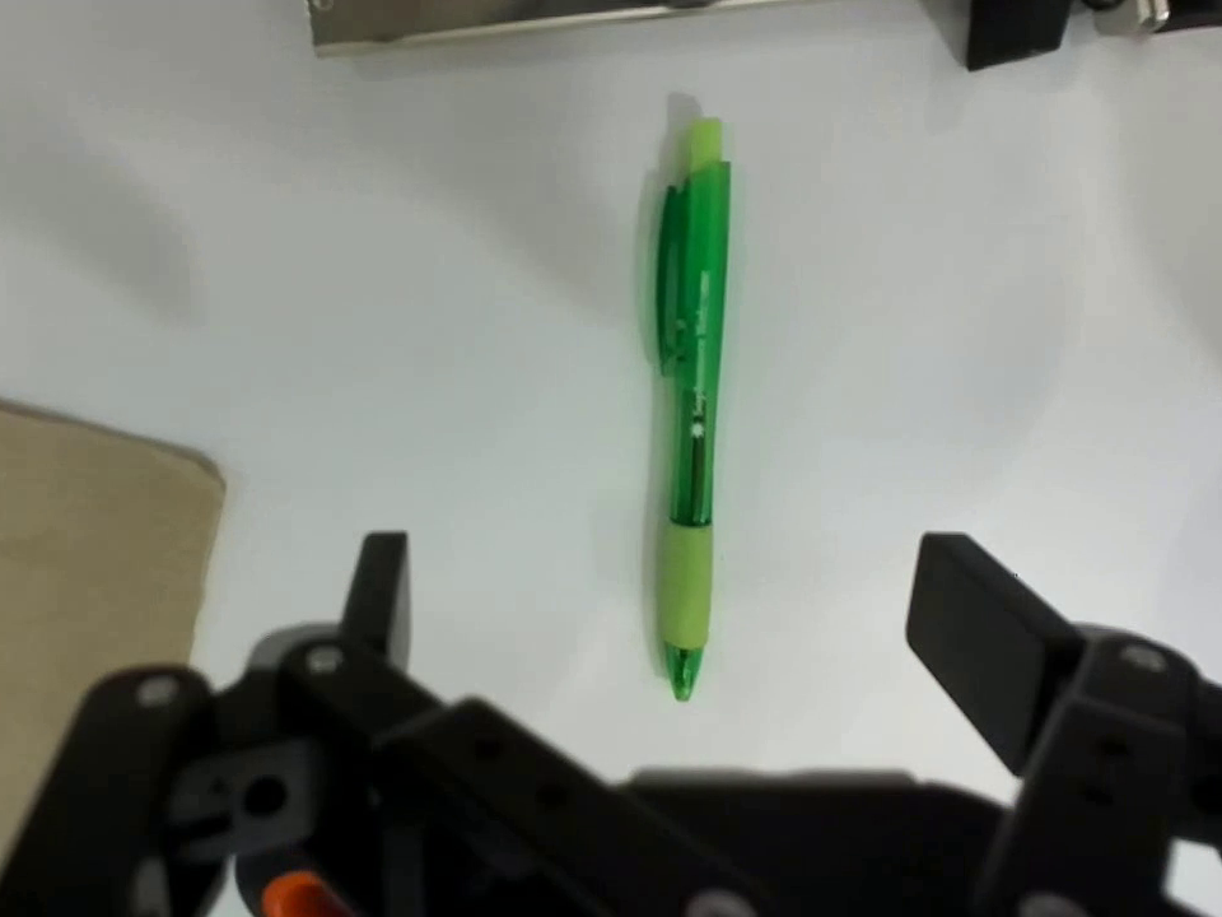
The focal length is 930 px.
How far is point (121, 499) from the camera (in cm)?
21.9
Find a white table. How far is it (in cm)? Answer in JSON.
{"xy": [449, 317], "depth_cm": 20.9}
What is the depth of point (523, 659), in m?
0.240
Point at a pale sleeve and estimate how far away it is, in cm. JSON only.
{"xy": [688, 586], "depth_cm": 22.6}
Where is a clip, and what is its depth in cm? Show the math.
Location: (668, 279)
Edge pixels: (664, 376), (673, 186)
Size in pixels = sqrt((673 - 664)**2 + (376 - 186)**2) = 190 px
Real size ~ 4.1 cm
Depth = focal length * real size / size in pixels = 930 * 4.1 / 190 = 20.1 cm
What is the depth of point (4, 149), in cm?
19.1
